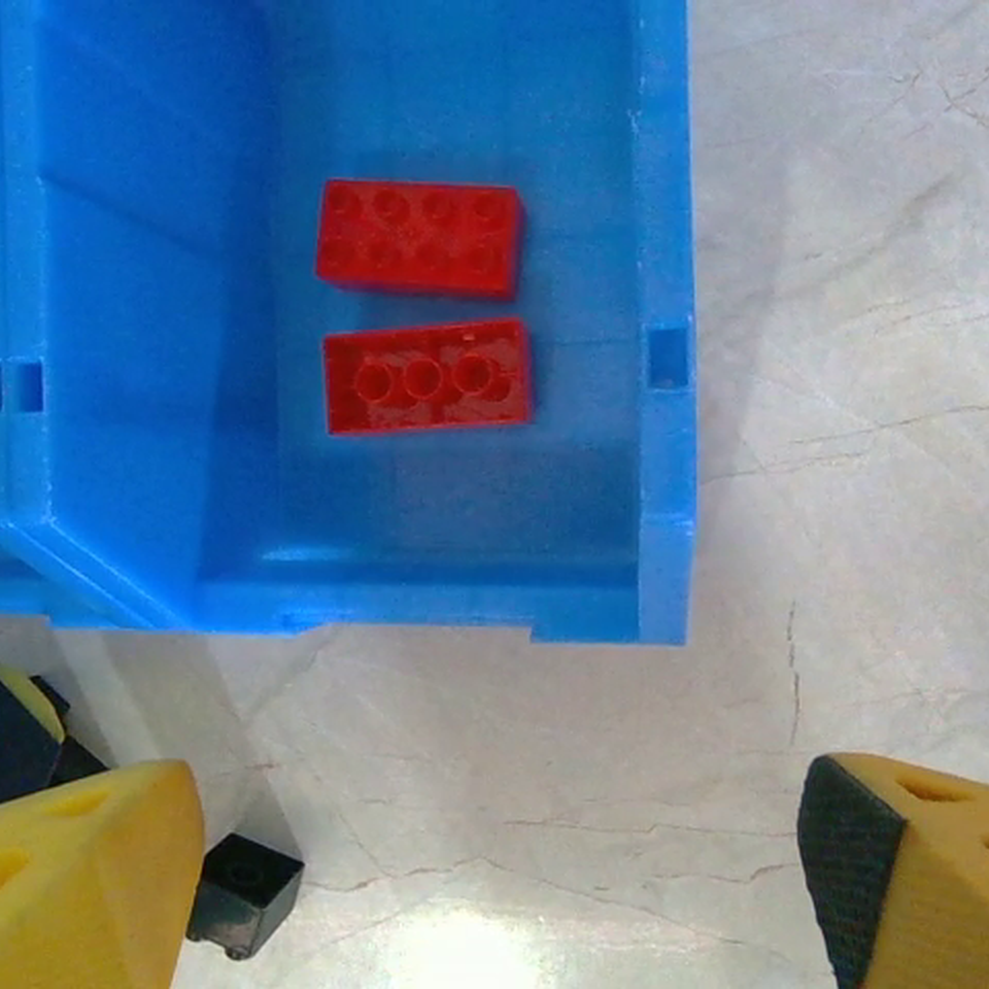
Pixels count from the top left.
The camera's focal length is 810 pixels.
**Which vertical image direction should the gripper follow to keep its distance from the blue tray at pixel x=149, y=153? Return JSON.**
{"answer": "down"}

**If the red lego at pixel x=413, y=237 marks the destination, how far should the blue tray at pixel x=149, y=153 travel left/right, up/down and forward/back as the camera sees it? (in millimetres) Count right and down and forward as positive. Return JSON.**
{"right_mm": 68, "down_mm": 11, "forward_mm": 38}

